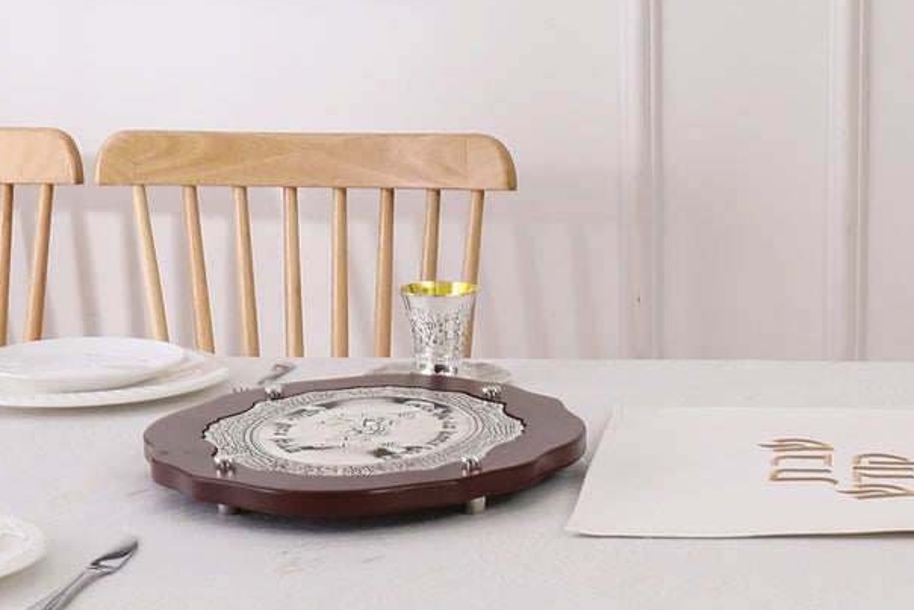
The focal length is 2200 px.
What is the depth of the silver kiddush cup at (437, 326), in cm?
163.9
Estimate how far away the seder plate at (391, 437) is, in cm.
143.5
